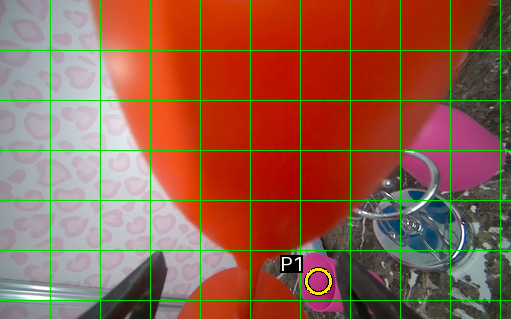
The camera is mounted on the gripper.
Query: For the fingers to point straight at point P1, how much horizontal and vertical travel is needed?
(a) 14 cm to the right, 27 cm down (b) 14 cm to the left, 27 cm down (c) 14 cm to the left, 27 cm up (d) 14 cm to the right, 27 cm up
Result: (a) 14 cm to the right, 27 cm down
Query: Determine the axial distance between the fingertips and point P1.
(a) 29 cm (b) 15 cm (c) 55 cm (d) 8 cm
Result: (b) 15 cm
